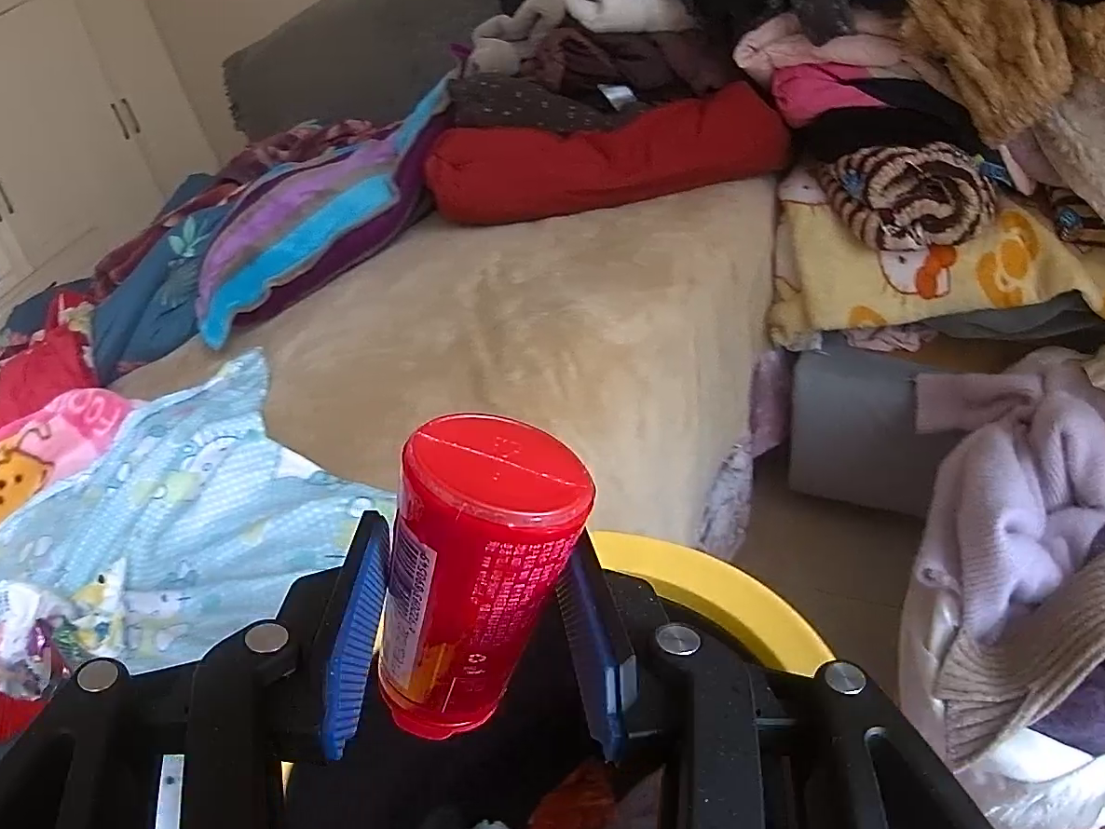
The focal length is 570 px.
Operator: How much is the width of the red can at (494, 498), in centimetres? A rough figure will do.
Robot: 3 cm
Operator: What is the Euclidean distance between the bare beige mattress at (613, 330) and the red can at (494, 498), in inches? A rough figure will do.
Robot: 17 in
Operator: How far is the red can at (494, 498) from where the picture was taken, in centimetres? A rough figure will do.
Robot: 9 cm
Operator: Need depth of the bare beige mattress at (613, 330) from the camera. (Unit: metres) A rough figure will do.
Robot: 0.49 m
